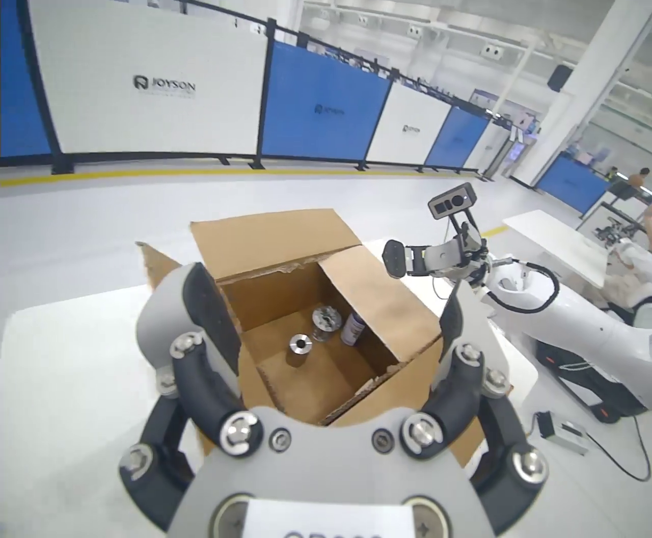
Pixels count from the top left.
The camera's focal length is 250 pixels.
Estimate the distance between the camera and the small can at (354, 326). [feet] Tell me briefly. About 1.5 feet.
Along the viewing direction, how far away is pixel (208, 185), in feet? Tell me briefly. Looks like 6.6 feet.
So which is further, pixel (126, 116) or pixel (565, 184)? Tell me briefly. The more distant is pixel (565, 184).
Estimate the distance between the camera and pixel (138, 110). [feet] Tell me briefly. Around 5.5 feet.
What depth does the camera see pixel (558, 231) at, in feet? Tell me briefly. Estimated at 5.2 feet.
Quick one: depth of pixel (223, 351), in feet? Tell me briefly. Roughly 0.3 feet.
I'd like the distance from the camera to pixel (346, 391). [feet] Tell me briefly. Looks like 1.5 feet.
